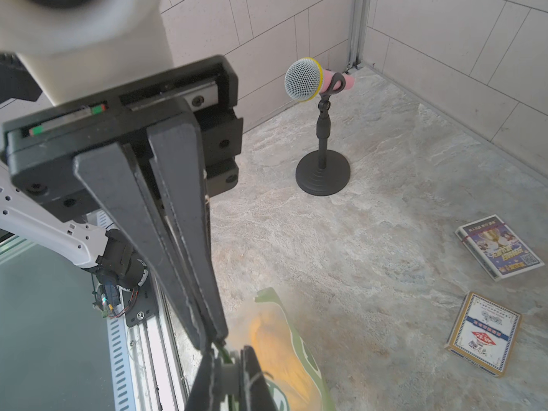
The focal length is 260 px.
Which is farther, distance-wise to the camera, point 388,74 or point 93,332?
point 388,74

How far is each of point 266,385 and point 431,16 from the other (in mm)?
732

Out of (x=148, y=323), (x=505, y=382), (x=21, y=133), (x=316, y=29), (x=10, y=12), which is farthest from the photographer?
(x=316, y=29)

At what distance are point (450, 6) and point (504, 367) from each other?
0.573 metres

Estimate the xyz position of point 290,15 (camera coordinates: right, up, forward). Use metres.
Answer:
(0.035, 0.444, 0.673)

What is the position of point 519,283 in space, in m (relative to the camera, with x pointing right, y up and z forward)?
(0.365, -0.111, 0.467)

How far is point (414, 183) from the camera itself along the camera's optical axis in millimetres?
578

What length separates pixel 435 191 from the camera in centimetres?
56.3

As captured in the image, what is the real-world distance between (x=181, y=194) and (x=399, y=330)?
456 millimetres

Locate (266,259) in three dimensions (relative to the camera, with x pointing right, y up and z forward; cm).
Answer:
(-2.1, -10.4, 53.1)

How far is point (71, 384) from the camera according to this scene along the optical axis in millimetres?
442

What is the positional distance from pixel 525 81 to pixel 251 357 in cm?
65.4

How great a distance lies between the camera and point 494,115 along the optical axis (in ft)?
1.940

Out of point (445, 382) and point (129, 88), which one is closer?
point (129, 88)

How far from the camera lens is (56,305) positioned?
20.97 inches

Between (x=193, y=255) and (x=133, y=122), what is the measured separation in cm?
5.6

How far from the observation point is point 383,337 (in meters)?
0.443

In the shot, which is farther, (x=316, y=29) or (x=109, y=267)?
(x=316, y=29)

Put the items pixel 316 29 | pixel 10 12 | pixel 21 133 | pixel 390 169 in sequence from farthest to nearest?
1. pixel 316 29
2. pixel 390 169
3. pixel 21 133
4. pixel 10 12

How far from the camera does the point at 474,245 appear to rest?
48.6 centimetres

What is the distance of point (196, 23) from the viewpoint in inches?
22.49

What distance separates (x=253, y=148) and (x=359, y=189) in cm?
28.3

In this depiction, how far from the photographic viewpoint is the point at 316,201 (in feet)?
1.924
